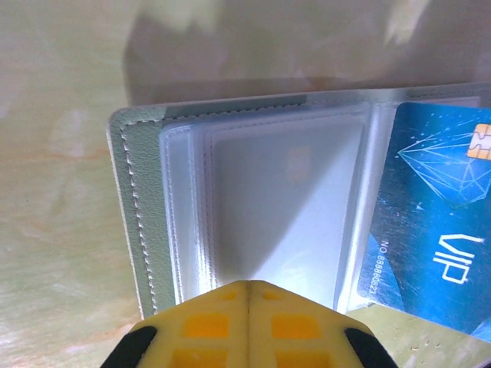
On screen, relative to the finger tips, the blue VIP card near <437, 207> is higher.
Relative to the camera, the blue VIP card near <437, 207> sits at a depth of 10.1 cm.
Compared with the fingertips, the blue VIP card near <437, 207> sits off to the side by 6.4 cm to the right.
